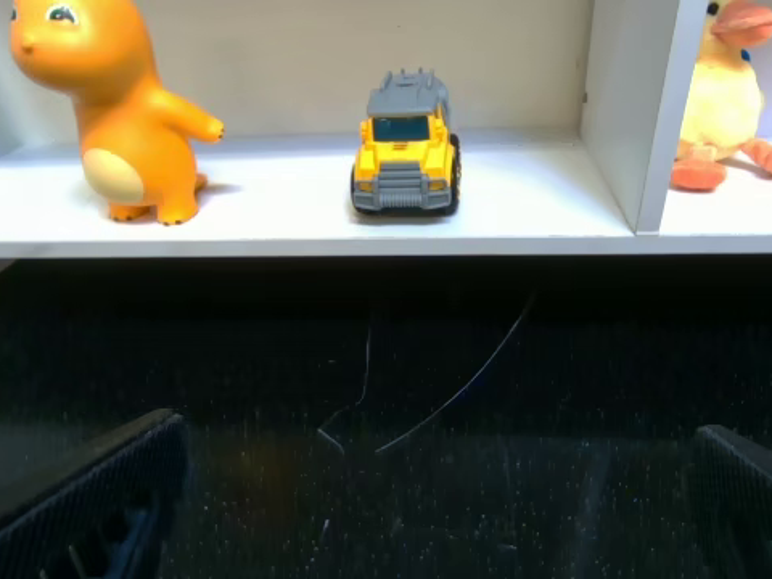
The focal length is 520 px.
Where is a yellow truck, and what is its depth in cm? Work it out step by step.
Pixel: (406, 147)
Endpoints: (404, 210), (407, 72)
Apparent size = sqrt((407 - 404)**2 + (210 - 72)**2) = 138 px
True size ~ 8.2 cm
Depth = focal length * true size / apparent size = 520 * 8.2 / 138 = 30.9 cm
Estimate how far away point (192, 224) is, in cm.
33.2
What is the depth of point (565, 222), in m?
0.30
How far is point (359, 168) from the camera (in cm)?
29.5
